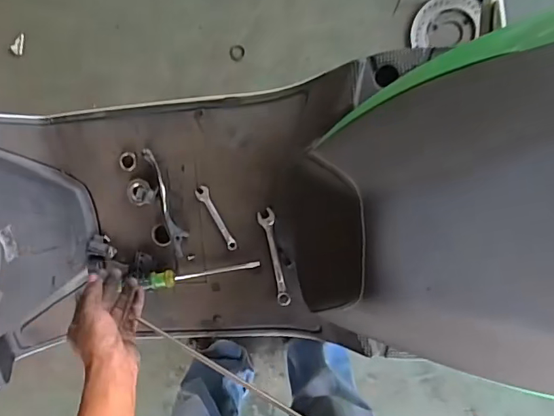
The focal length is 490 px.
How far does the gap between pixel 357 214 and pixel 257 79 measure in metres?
0.88

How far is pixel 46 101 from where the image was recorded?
4.100ft

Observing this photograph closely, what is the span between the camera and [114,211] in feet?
2.77

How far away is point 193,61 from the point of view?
4.137 ft

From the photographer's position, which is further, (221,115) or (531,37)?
(221,115)

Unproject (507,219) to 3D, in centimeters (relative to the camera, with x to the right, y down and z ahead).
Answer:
(19.3, 1.2, 45.1)

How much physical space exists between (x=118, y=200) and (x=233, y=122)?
24.8 centimetres

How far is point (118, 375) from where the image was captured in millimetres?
476

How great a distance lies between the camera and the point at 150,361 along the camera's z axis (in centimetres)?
126.2

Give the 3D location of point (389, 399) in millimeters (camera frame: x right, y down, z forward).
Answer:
(287, 505, 1298)

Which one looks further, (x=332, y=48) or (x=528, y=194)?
(x=332, y=48)

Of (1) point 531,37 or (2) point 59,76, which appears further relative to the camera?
(2) point 59,76

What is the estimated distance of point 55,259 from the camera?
75.9 cm

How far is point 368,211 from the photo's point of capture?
45.8 cm

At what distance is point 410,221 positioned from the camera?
0.45m

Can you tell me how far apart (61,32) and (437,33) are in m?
0.94

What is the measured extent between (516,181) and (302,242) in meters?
0.21

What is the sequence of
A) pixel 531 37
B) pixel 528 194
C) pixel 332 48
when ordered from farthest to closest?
pixel 332 48 > pixel 531 37 > pixel 528 194

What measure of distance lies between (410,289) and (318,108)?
41.8cm

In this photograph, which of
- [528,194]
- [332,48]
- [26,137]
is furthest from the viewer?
[332,48]

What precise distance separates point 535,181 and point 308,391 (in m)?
0.58

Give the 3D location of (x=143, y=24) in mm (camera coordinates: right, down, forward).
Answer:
(-349, -471, 1245)

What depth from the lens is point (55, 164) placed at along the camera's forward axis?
844 millimetres
